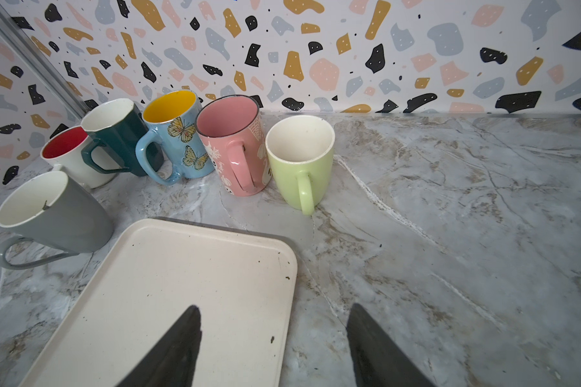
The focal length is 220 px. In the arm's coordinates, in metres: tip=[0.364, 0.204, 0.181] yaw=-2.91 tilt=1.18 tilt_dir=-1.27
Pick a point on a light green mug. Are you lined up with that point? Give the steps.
Light green mug: pixel (302, 137)
Spot straight below the gripper: (299, 357)
Gap right in the image ≈ 0.027 m
Gap up in the image ≈ 0.220 m
Image right, in the arm's axes = (cos(yaw), sin(yaw)) = (cos(-2.91), sin(-2.91)) = (-0.973, -0.230)
Image up, in the arm's axes = (-sin(yaw), cos(yaw)) = (0.230, -0.973)
Move = gap right × image right + gap up × image up = 0.027 × (-0.973, -0.230) + 0.220 × (0.230, -0.973) = (0.024, -0.220) m
Goal = tip + move = (0.364, 0.204) + (0.024, -0.220) = (0.388, -0.016) m
Length of the move = √(0.024² + (-0.220)²) = 0.221 m
Lined up (within 0.02 m)? 0.221 ≥ 0.02, so no
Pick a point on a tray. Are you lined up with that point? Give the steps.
Tray: pixel (170, 265)
Spot straight below the gripper: (299, 357)
Gap right in the image ≈ -0.167 m
Gap up in the image ≈ 0.099 m
Image right, in the arm's axes = (cos(yaw), sin(yaw)) = (cos(-2.91), sin(-2.91)) = (-0.973, -0.230)
Image up, in the arm's axes = (-sin(yaw), cos(yaw)) = (0.230, -0.973)
Move = gap right × image right + gap up × image up = -0.167 × (-0.973, -0.230) + 0.099 × (0.230, -0.973) = (0.185, -0.058) m
Goal = tip + move = (0.364, 0.204) + (0.185, -0.058) = (0.549, 0.146) m
Length of the move = √(0.185² + (-0.058)²) = 0.194 m
Lined up (within 0.02 m)? 0.194 ≥ 0.02, so no
